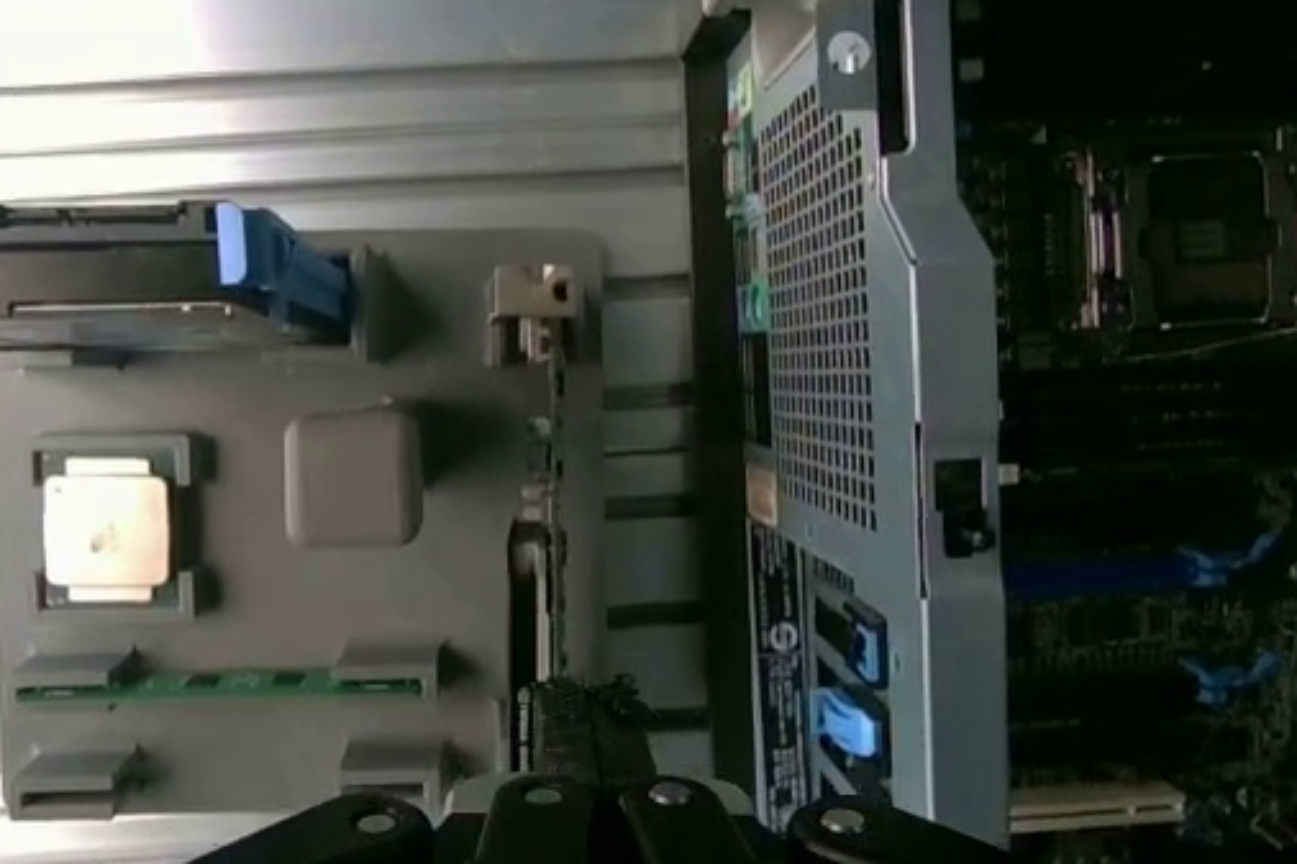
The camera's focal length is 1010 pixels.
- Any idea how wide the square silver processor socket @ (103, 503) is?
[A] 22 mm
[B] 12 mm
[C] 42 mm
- C
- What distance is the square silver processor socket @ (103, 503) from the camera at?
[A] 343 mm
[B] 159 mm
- A
